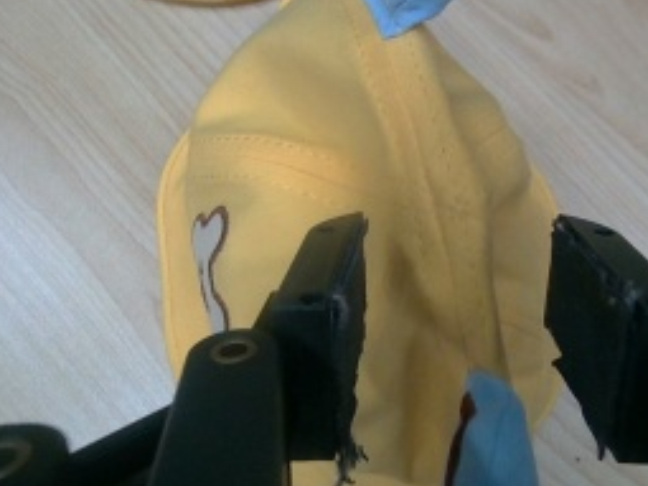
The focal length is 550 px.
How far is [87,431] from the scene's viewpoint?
228 mm

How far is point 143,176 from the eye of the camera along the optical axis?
0.813 ft

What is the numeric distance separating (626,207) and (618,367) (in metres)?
0.21

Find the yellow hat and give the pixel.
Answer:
(374, 187)

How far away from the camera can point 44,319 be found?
236 millimetres

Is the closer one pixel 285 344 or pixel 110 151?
pixel 285 344

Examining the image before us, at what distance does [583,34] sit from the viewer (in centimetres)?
26.4

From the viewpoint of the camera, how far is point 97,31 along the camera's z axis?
259 mm

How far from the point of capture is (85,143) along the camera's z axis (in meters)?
0.25

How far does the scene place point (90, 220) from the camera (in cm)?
24.4

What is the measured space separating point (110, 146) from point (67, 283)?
2.36 inches

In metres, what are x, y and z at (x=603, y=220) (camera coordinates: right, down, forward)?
(0.133, -0.011, 0.247)

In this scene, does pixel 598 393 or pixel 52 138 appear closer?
pixel 598 393

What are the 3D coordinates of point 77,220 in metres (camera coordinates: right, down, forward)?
(-0.100, -0.010, 0.244)

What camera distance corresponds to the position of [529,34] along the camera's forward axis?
10.38 inches

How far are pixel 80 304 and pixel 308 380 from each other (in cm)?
18.7

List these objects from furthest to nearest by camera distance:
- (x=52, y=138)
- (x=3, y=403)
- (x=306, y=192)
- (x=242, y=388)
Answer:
(x=52, y=138) → (x=3, y=403) → (x=306, y=192) → (x=242, y=388)
